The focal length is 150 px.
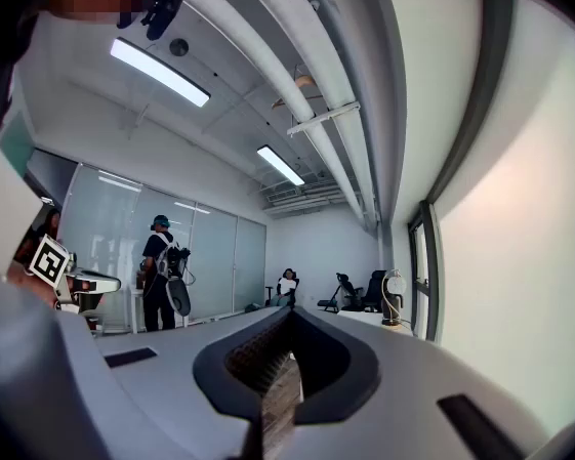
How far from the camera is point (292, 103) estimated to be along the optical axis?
2.269ft

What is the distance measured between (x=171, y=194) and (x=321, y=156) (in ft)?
9.358

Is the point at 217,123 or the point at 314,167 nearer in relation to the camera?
the point at 217,123

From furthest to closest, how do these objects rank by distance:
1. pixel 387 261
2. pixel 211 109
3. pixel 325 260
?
pixel 325 260 → pixel 387 261 → pixel 211 109

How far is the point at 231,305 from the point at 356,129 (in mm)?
3901

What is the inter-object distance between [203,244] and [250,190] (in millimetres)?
2042

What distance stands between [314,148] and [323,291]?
3213 millimetres

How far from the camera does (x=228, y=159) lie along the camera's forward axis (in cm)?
315.0

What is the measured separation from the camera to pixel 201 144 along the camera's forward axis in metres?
2.644

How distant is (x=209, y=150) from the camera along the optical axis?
9.282ft

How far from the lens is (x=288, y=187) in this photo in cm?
422.0

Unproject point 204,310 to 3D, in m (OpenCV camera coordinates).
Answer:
(-1.735, 1.669, 2.799)

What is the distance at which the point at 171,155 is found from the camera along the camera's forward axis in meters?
2.539

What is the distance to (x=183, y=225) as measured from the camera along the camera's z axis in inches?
107.47

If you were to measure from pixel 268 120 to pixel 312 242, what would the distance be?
295.1 cm

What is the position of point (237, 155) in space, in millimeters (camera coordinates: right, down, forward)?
(-1121, -1661, 3194)

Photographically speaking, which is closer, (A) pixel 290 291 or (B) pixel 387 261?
(B) pixel 387 261

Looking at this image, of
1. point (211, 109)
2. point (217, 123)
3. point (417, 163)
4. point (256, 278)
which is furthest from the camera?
point (256, 278)

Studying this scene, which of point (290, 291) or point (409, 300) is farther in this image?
point (290, 291)

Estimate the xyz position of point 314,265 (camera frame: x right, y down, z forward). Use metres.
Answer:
(0.680, 0.922, 3.873)

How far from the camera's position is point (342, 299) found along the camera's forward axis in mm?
3118

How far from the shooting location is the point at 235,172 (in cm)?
387.9

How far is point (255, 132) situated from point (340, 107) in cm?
236.2
